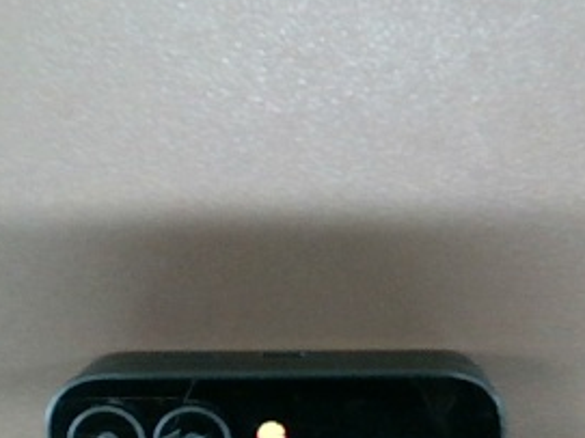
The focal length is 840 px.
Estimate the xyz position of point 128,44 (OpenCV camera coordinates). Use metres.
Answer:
(-0.026, -0.028, 0.138)

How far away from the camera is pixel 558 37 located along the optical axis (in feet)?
0.439

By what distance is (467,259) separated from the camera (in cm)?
13.7

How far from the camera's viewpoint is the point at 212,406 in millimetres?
125

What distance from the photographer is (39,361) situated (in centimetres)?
14.3

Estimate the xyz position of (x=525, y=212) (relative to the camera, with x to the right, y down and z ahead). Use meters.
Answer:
(0.038, -0.001, 0.136)

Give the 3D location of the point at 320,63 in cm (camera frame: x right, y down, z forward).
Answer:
(0.5, -2.5, 13.6)

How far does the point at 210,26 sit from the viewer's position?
0.450 ft

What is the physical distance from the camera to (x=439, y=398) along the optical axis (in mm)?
124

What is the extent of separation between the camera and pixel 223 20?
0.449ft

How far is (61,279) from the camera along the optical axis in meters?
0.142

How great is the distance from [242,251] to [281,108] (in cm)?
2.4

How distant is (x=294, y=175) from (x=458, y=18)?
0.036m

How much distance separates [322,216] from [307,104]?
1.8 cm

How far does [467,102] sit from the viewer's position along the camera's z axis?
13.5 cm

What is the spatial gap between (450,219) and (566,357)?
31mm

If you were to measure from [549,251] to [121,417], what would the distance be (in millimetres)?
73

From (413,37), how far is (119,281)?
6.2cm
